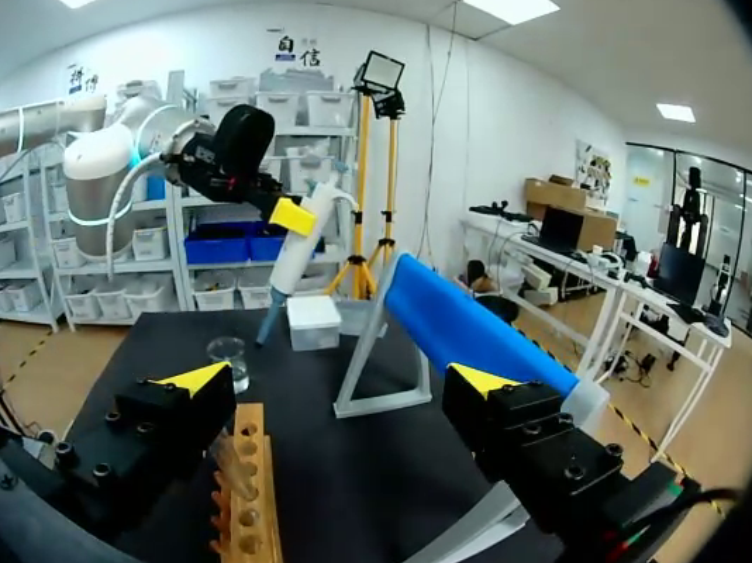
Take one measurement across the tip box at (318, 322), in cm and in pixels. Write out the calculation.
Actual span ≈ 10.6 cm
Endpoints: (288, 325), (340, 320)
Apparent span = sqrt((340 - 288)^2 + (325 - 320)^2) = 52 px
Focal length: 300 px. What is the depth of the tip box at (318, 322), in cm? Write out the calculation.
Depth = focal length * actual span / apparent span = 300 * 10.6 / 52 = 61.2 cm
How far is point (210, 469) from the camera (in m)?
0.306
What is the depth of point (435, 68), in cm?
220.5
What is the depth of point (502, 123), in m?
2.529
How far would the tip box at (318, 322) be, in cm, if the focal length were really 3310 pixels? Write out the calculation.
Depth = focal length * actual span / apparent span = 3310 * 10.6 / 52 = 674.7 cm
